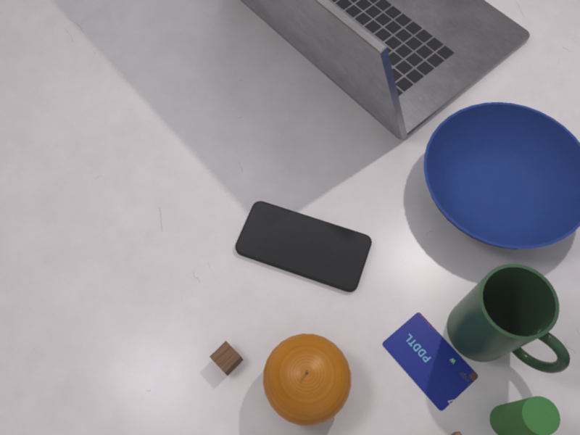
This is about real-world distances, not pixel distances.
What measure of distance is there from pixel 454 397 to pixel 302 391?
0.167m

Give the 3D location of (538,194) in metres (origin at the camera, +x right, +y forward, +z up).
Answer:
(0.285, 0.599, 0.026)

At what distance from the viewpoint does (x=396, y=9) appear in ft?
2.340

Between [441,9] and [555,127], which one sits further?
[441,9]

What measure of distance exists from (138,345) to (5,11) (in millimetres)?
539

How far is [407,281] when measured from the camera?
0.569 metres

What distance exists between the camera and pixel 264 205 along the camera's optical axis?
0.604 metres

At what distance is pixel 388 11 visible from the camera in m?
0.713

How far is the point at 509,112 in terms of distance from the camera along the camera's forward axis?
0.600 m

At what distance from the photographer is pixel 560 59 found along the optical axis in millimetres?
685

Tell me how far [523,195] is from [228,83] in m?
0.391

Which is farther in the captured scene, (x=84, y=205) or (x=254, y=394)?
(x=84, y=205)

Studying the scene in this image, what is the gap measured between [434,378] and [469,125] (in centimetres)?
28.8

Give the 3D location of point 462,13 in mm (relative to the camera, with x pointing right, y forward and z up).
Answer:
(234, 708, 276)

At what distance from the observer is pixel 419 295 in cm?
56.2

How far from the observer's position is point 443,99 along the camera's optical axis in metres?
0.651

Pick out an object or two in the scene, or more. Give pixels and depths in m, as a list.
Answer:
- card (430, 361): 0.533 m
- mug (513, 312): 0.523 m
- phone (304, 246): 0.581 m
- bowl (505, 175): 0.613 m
